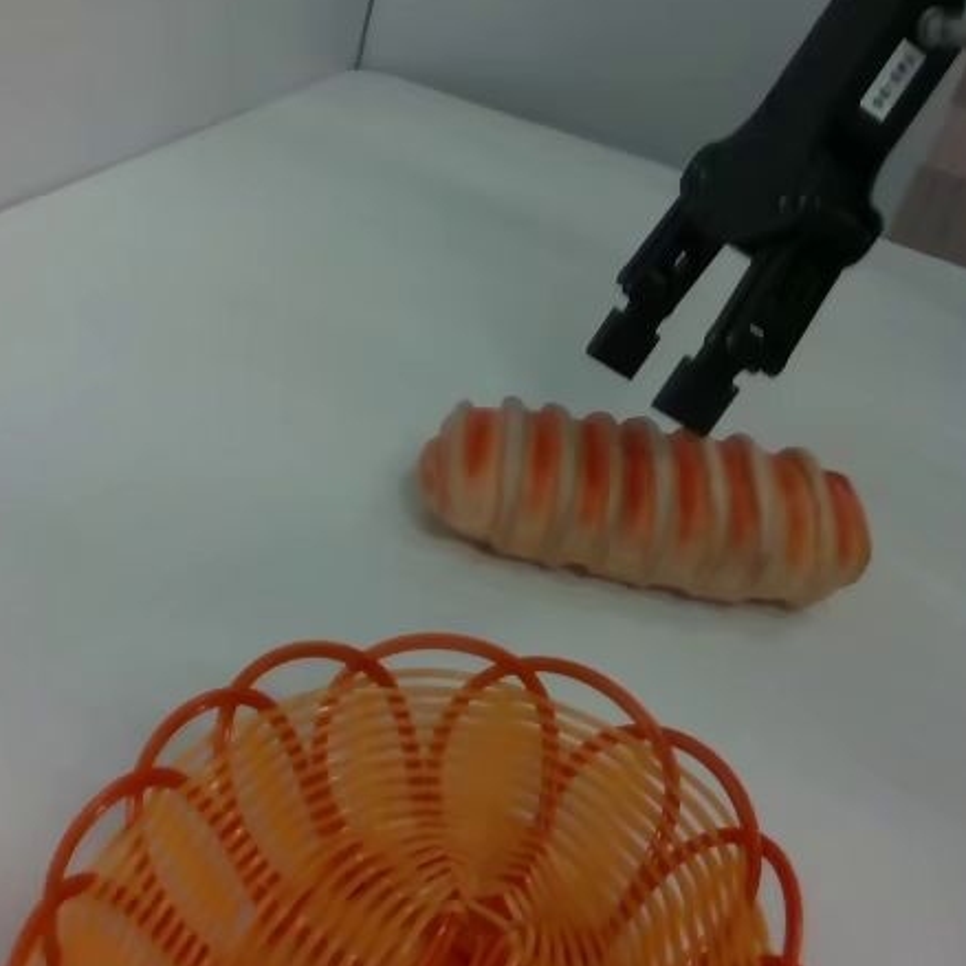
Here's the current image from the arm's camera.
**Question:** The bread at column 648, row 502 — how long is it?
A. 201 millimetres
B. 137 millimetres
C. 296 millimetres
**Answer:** B

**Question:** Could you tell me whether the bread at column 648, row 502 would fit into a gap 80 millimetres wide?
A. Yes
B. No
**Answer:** A

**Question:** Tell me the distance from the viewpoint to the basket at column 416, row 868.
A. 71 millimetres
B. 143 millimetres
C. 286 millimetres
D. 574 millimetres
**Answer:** C

